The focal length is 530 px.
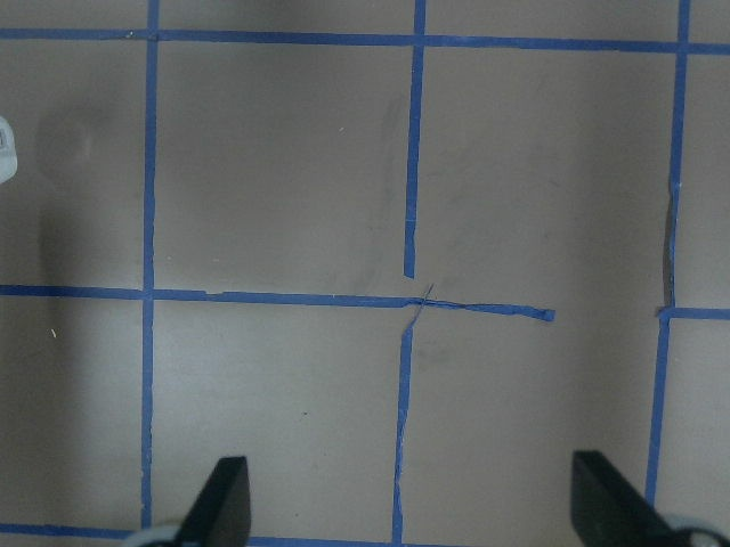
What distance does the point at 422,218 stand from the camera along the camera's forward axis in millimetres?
487

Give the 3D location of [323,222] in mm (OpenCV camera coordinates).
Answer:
(-40, -49, 489)

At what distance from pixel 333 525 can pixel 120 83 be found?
0.46m

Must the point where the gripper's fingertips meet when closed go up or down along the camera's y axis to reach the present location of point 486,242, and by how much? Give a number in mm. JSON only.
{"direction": "up", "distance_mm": 88}

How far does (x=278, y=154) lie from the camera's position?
19.15 inches

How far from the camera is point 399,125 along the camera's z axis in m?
0.48

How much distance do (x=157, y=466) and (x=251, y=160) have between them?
0.998ft

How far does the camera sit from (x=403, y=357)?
49.4 cm

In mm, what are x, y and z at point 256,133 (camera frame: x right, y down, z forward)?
(-101, -130, 486)

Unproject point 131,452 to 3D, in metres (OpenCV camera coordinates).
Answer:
(-0.224, 0.170, 0.505)

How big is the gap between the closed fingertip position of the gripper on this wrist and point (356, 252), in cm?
33.9

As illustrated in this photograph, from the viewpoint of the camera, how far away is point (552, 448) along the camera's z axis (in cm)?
49.6

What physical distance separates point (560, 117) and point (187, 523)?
1.534 feet

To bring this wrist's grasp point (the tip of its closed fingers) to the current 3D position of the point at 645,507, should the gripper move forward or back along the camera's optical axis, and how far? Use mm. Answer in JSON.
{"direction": "back", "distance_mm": 46}

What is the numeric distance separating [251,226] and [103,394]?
215mm

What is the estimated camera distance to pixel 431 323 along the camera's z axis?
0.49 meters

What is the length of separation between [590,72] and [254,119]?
0.31 m

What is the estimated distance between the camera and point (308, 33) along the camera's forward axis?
479 mm

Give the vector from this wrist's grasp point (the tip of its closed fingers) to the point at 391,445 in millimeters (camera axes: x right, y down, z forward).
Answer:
(12, 102, 338)

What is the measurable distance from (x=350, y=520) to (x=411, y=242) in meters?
0.27

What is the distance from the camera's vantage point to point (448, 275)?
489 millimetres

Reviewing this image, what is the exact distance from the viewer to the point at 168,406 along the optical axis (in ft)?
1.65
